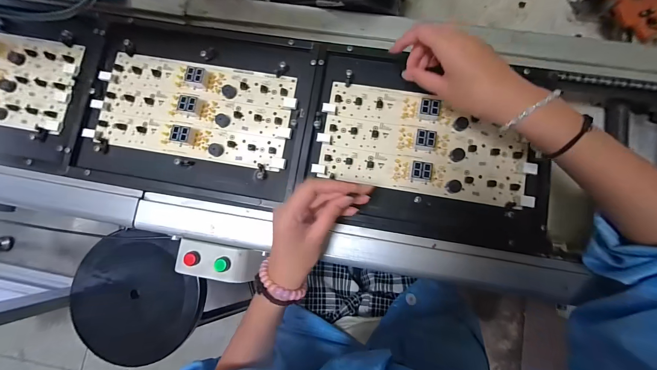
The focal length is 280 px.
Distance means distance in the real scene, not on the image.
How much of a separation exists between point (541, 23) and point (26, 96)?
81.0 cm

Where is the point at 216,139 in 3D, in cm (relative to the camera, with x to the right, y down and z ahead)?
(-15.1, -6.2, 37.8)

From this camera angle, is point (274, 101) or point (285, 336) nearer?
point (274, 101)

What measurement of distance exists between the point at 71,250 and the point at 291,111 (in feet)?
4.443

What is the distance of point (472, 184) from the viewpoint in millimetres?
352

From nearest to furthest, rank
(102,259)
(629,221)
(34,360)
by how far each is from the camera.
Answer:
(629,221), (102,259), (34,360)

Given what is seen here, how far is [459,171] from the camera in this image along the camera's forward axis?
0.355 metres

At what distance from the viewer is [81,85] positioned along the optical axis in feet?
1.264

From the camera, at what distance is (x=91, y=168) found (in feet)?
1.224

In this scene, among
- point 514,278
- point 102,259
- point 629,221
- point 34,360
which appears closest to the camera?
point 629,221

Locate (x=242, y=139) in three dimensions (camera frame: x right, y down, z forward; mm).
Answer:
(-115, -61, 375)

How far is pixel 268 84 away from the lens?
382 mm

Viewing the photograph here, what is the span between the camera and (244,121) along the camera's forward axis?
0.377 meters

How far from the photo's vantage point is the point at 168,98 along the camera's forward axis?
15.04 inches

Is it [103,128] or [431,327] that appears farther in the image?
[431,327]

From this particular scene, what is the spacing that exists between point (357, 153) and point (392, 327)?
0.938 feet

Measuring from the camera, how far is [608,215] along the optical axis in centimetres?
27.9

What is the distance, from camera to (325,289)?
537mm

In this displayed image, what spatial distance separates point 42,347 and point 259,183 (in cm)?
142.6

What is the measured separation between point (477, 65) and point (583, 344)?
0.302 m

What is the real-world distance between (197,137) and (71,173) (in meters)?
0.170

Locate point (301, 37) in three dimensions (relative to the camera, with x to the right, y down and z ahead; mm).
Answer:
(-36, -199, 380)

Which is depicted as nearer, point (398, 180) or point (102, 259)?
point (398, 180)
